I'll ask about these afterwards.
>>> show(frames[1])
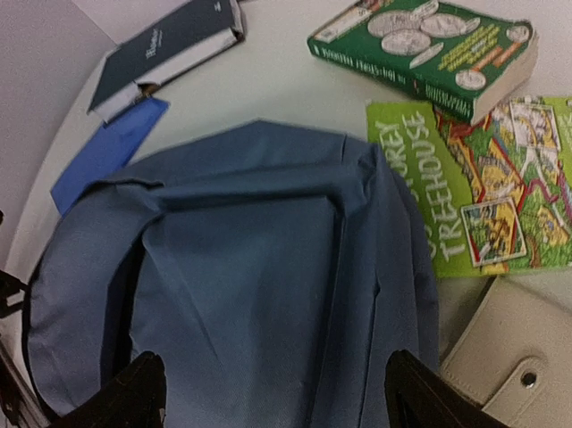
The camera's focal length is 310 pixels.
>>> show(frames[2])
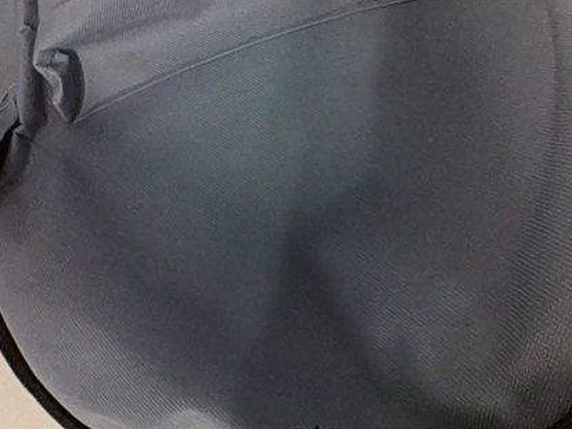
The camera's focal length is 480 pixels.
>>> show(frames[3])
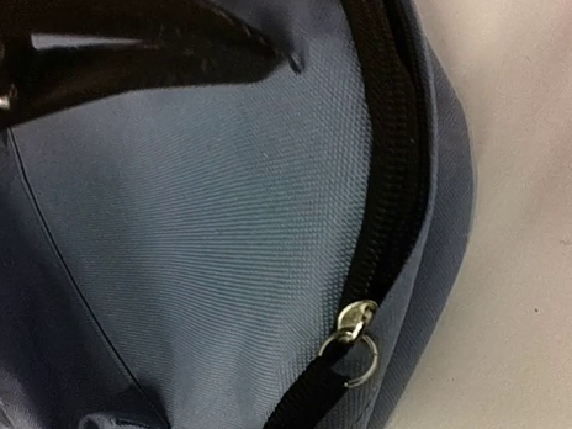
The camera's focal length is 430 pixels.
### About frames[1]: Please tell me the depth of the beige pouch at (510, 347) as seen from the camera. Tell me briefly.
I'd estimate 132 millimetres.

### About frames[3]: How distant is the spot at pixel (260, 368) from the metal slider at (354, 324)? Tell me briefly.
That's roughly 36 millimetres.

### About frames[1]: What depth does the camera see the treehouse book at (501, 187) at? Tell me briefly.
Around 168 millimetres.

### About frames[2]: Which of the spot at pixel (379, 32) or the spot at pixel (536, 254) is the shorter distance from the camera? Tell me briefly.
Closer: the spot at pixel (536, 254)

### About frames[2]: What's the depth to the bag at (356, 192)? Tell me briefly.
159 millimetres from the camera.

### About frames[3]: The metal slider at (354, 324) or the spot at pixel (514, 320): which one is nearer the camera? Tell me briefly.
It's the metal slider at (354, 324).

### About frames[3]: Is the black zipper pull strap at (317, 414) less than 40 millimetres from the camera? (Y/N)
N.

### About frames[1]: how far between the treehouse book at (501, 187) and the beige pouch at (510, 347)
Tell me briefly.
Close to 103 millimetres.

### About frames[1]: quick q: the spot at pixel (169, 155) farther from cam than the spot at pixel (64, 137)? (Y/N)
N.

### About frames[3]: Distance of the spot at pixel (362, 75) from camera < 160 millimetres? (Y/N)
Y.

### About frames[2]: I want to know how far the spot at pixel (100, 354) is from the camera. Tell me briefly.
151 millimetres.

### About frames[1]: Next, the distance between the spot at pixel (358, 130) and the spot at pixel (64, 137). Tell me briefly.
Roughly 596 millimetres.

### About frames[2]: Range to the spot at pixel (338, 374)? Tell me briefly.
The depth is 147 millimetres.

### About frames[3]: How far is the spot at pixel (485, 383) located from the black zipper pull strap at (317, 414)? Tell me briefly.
That's roughly 72 millimetres.

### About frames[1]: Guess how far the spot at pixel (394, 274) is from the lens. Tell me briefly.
The spot at pixel (394, 274) sits about 150 millimetres away.

